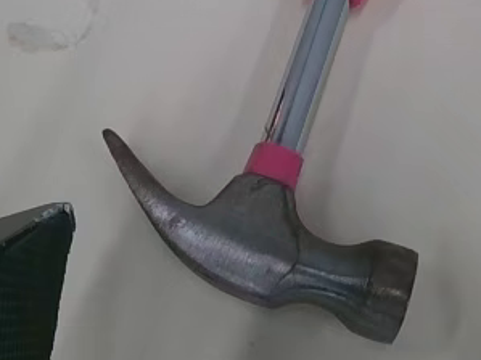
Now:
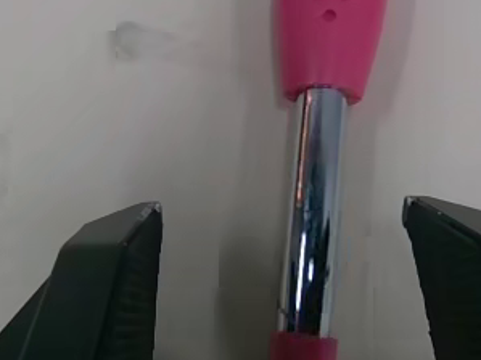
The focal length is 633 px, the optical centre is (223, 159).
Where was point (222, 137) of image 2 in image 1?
[255, 21]
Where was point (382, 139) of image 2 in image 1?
[380, 40]
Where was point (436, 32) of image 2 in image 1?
out of view
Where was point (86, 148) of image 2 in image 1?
[152, 14]
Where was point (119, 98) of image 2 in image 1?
out of view
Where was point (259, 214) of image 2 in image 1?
[271, 77]
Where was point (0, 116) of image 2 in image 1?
out of view
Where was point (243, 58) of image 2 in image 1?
out of view
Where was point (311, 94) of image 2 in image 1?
out of view
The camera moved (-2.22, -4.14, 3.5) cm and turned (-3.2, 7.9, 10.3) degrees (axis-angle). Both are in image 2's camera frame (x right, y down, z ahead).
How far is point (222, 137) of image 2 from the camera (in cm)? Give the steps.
In image 1: (255, 21)
Lens distortion: small
With the camera's turn undone = (255, 21) rotated by (3.2, -7.9, -10.3) degrees = (139, -13)
Disparity in y = -13 - 137 = -150 px
Pixels from centre = -13 - 159 = -172 px
Depth = (focal length * move down - pixels from centre * move ahead) / disparity = (633 * (-4.14) - (-172) * 3.5) / (-150) = (-2620.62 - (-602)) / (-150) = -2018.62 / (-150) = 13.5 cm
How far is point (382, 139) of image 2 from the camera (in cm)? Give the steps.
In image 1: (380, 40)
Lens distortion: small
With the camera's turn undone = (380, 40) rotated by (3.2, -7.9, -10.3) degrees = (265, -12)
Disparity in y = -12 - 139 = -151 px
Pixels from centre = -12 - 159 = -171 px
Depth = (focal length * move down - pixels from centre * move ahead) / disparity = (633 * (-4.14) - (-171) * 3.5) / (-151) = (-2620.62 - (-598.5)) / (-151) = -2022.12 / (-151) = 13.4 cm
